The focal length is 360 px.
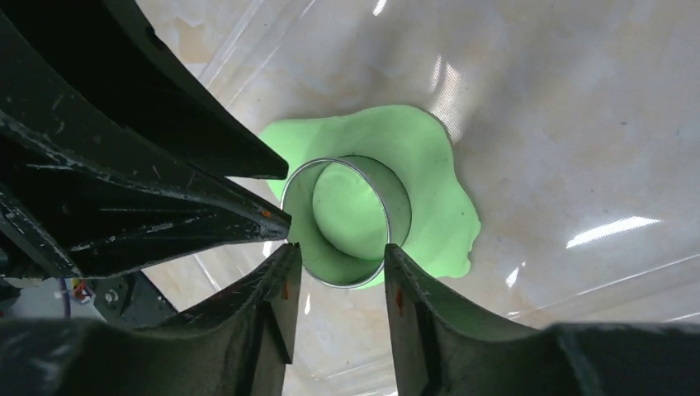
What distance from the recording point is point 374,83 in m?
0.195

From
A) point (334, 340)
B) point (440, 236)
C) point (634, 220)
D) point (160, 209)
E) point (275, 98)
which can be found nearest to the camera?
point (160, 209)

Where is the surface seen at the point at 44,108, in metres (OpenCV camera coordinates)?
(-0.067, -0.020, 0.078)

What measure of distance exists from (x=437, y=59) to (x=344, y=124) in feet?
0.207

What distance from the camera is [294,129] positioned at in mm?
228

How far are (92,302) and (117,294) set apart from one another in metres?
0.076

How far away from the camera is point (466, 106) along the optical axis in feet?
0.579

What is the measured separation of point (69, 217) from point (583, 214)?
0.207 metres

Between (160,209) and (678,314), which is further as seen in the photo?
(678,314)

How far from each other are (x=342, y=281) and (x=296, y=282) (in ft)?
0.240

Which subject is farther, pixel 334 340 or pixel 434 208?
pixel 334 340

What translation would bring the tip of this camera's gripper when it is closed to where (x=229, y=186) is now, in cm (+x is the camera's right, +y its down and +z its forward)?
(-4.1, -2.6, -1.5)

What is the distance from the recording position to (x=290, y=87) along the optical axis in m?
0.221

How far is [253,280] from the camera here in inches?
3.91

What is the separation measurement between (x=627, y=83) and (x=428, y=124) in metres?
0.085

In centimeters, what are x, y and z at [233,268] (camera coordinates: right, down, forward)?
(-9.8, 5.7, 29.8)

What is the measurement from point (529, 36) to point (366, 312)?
186 millimetres

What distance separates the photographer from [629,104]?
147mm

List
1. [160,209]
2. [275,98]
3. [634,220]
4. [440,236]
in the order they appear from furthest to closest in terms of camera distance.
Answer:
[275,98] → [440,236] → [634,220] → [160,209]

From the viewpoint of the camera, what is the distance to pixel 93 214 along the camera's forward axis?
12.1cm

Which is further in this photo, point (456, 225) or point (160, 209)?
point (456, 225)

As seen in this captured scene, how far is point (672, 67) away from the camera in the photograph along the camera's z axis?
13.8 cm

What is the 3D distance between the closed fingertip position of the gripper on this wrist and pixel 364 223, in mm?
64

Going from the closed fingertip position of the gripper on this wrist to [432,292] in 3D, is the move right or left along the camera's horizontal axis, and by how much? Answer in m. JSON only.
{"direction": "right", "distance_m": 0.025}

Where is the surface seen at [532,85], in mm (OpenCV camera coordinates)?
(83, -52, 161)

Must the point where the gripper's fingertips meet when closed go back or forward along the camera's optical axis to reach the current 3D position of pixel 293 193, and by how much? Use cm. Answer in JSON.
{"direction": "forward", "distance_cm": 6.0}

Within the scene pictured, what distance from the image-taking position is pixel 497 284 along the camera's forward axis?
19.5 centimetres
